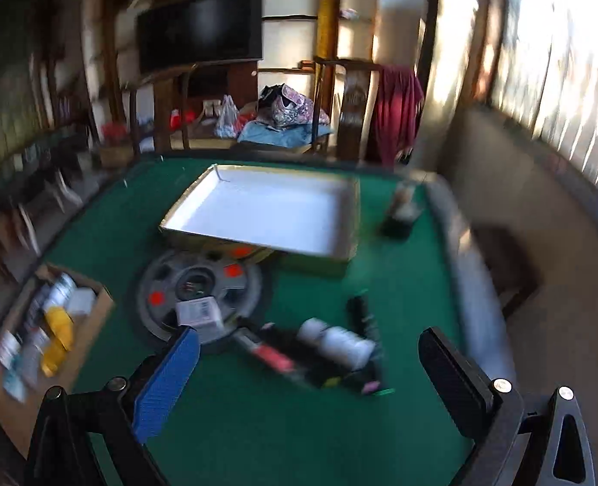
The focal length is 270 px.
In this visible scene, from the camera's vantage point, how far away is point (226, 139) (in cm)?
170.1

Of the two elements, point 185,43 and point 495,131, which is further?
point 185,43

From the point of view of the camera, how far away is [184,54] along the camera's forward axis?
1.674 meters

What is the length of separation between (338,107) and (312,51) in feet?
1.713

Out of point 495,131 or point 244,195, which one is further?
point 495,131

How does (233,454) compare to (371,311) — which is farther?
(371,311)

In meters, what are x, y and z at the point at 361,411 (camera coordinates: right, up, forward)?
(0.066, -0.183, 0.241)

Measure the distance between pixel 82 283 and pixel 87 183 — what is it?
2.662 meters

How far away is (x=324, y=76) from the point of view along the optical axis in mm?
1763

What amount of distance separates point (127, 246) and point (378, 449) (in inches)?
19.47

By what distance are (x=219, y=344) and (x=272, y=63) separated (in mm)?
2201

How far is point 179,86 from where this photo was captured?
1981 mm

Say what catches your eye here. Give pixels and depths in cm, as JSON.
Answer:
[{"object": "green table", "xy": [270, 449], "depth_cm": 20.8}, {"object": "small white box", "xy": [199, 314], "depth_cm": 29.3}, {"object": "white bottle", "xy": [339, 342], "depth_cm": 27.5}]

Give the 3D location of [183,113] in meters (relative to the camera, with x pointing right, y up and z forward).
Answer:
(-0.600, 0.669, 1.159)

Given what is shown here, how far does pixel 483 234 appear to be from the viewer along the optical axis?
92.0 centimetres

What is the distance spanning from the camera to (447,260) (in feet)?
1.358

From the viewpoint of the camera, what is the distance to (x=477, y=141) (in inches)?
50.89

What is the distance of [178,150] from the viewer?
708 mm
